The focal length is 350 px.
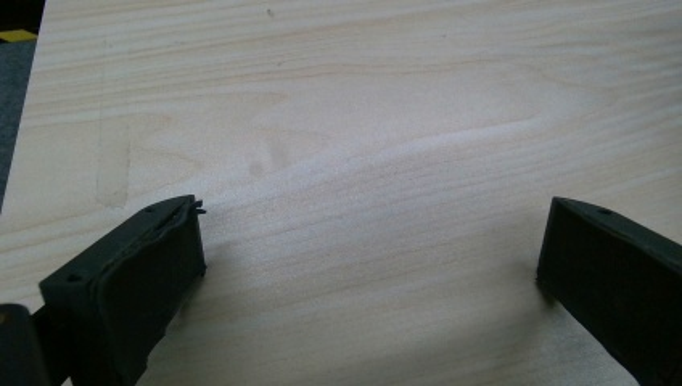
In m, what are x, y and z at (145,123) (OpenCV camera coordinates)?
(-0.073, -0.026, 0.129)

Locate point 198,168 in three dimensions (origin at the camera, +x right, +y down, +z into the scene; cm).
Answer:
(-5.0, -0.9, 12.2)

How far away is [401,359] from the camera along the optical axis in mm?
98

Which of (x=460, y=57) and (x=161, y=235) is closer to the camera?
(x=161, y=235)

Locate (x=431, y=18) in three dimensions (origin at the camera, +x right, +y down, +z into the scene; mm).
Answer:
(40, -77, 154)

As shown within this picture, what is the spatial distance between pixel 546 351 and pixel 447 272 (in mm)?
34

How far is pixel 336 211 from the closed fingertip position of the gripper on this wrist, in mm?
12

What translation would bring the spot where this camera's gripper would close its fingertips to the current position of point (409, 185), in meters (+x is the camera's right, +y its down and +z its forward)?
(0.014, -0.010, 0.008)

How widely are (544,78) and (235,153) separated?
0.128 meters

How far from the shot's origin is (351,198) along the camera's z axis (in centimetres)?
11.9

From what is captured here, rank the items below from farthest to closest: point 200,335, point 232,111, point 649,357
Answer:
point 232,111, point 200,335, point 649,357

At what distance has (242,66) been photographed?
141mm

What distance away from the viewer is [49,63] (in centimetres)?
14.1

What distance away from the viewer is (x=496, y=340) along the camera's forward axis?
0.330 feet

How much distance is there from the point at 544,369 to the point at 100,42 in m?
0.200

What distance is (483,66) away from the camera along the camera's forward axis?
14.6cm

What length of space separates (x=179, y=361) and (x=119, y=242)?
0.162 ft

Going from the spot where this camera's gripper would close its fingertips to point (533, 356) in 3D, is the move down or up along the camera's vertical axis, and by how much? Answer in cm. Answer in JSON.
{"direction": "down", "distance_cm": 3.9}

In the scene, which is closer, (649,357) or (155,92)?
(649,357)

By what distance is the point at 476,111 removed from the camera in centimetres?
13.6

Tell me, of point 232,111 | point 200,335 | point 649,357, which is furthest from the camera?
point 232,111

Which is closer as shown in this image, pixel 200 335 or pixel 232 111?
pixel 200 335

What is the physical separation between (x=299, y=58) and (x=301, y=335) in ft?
0.345

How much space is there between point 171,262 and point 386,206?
6.9cm

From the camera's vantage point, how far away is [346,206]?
118mm

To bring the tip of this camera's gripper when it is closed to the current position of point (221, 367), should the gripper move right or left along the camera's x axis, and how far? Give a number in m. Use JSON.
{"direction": "left", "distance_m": 0.043}

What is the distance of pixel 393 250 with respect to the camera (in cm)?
11.2
